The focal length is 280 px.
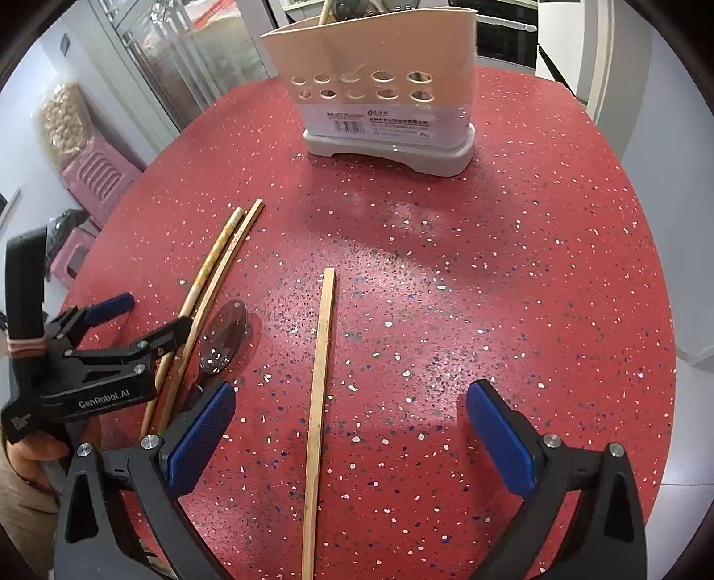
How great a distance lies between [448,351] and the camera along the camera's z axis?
0.133 metres

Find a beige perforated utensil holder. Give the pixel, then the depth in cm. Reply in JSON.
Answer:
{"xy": [379, 98], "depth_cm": 14.7}

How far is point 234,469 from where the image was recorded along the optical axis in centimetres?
12.8

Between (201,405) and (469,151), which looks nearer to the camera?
(201,405)

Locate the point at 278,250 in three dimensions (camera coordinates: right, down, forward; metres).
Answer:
(-0.051, -0.038, 0.187)

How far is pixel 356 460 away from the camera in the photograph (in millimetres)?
119

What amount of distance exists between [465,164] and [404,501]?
0.743ft

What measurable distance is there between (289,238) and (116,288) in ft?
0.762

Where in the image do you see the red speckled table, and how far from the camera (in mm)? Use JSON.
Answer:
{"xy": [512, 267], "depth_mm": 144}

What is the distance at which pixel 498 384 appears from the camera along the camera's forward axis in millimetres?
119

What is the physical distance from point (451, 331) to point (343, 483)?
0.315 feet

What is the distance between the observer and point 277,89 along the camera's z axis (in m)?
0.384

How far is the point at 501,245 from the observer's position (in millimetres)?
151

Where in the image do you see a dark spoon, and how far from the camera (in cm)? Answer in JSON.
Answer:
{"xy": [222, 330], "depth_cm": 15.6}

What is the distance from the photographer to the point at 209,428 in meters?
0.083

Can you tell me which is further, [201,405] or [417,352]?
[417,352]

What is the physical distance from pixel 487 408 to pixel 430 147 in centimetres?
17.4

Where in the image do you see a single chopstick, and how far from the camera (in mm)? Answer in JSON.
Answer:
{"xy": [321, 370], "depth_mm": 139}

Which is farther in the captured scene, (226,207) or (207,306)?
(226,207)

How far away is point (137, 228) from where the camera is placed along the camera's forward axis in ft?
0.904

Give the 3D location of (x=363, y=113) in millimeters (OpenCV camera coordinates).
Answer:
(10, -141, 166)
